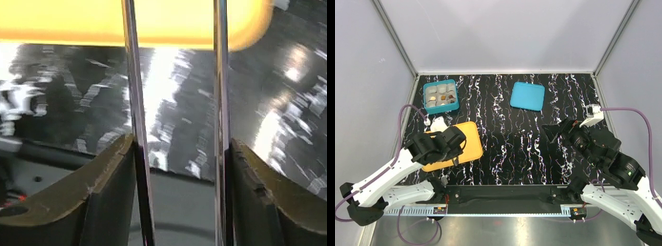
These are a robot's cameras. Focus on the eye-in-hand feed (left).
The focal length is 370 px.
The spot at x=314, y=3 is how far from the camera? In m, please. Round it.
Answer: 0.32 m
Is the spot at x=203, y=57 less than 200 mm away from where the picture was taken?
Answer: no
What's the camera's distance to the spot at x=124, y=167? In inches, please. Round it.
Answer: 5 in
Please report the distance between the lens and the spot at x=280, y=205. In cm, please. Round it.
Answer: 8 cm
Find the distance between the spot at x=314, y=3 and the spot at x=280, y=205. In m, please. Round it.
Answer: 0.29 m
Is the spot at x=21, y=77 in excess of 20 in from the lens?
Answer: no
